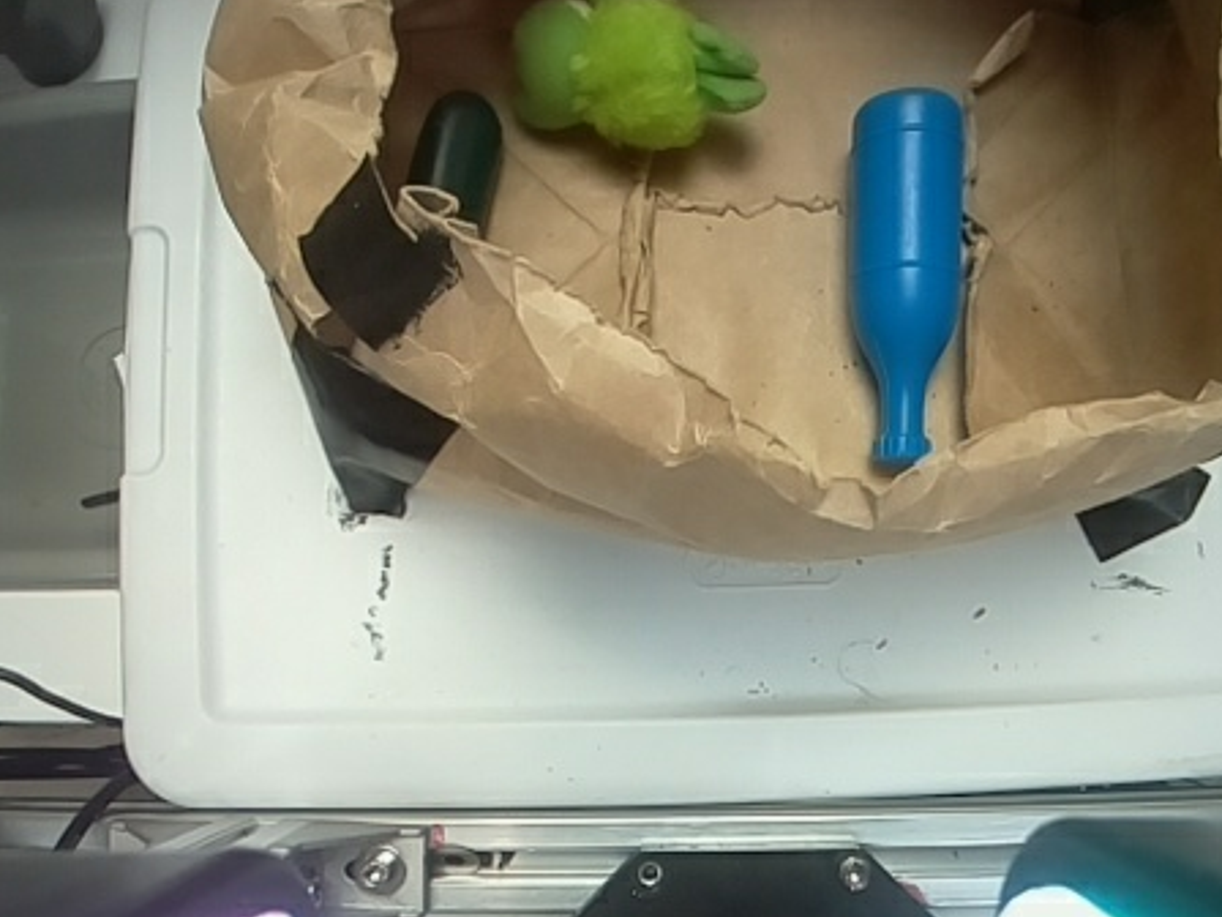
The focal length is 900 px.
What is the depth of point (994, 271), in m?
0.286
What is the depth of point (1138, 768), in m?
0.278
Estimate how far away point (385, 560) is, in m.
0.290
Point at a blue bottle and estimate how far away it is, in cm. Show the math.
Pixel: (906, 154)
Endpoints: (850, 278), (962, 280)
Apparent size = √((962 − 850)² + (280 − 278)²) = 112 px
Actual size ≈ 3.3 cm
Distance = focal length × actual size / apparent size = 900 × 3.3 / 112 = 26.5 cm
